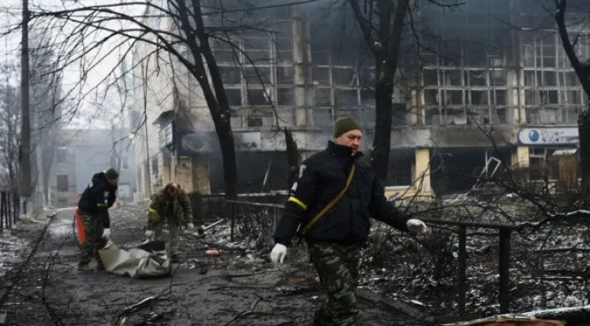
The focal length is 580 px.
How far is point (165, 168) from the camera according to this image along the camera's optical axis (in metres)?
31.3

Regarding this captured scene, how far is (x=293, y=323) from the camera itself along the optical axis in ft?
18.3

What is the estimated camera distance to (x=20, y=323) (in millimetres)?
5855

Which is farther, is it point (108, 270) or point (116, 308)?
point (108, 270)

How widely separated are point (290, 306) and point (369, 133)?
837 inches

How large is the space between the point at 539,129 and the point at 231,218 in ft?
68.7

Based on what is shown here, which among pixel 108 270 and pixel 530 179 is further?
pixel 530 179

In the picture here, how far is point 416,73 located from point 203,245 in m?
12.5

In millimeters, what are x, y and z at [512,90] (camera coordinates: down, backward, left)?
(-3785, -30047, -11270)

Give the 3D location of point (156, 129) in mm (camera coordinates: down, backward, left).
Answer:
(-2090, -35781, 8586)

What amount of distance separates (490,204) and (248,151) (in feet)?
65.7

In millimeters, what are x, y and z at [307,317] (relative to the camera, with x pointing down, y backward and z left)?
(1544, -5789, -126)

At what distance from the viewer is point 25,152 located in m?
22.6

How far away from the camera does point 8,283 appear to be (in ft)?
27.2

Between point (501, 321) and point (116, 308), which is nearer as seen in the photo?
point (501, 321)

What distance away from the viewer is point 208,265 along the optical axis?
32.0ft

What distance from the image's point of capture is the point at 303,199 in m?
4.34

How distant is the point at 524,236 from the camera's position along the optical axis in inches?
253

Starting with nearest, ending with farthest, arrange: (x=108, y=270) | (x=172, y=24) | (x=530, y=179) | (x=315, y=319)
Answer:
(x=315, y=319)
(x=108, y=270)
(x=530, y=179)
(x=172, y=24)

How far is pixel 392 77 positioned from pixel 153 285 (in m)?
7.26

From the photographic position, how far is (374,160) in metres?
12.5

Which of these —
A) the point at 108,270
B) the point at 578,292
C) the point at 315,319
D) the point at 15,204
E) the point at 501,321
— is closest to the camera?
the point at 501,321

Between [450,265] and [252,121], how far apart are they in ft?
71.2
